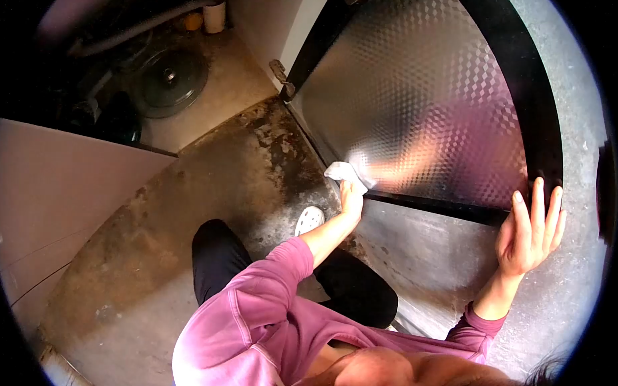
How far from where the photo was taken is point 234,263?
50.1cm

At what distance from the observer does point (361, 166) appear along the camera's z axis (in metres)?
0.533

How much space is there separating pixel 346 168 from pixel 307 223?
28.0 cm

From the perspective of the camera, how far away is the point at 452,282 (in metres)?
0.372

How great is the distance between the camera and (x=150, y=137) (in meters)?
0.463

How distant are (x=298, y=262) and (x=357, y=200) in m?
0.218

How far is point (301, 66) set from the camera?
39.3cm

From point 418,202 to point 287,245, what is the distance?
0.262 meters

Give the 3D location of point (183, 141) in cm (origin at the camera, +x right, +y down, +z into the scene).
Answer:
(-37.4, -15.6, 51.4)

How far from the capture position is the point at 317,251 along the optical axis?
0.413 metres

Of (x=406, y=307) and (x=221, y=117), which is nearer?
(x=221, y=117)

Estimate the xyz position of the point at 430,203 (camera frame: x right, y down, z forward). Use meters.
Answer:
(0.220, 0.019, 0.323)

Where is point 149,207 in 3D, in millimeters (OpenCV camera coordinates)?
(-595, 55, 591)

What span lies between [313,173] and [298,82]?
0.381 meters

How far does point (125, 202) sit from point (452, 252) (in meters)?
1.036

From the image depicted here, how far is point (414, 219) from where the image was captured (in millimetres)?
428

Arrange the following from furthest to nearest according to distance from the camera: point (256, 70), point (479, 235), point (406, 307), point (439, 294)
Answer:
1. point (406, 307)
2. point (256, 70)
3. point (439, 294)
4. point (479, 235)

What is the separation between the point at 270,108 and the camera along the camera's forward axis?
708 mm

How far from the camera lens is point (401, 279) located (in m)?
0.647

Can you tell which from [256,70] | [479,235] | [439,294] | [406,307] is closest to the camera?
[479,235]

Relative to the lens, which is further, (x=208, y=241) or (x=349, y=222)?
(x=208, y=241)

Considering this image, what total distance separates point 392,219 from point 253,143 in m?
0.527
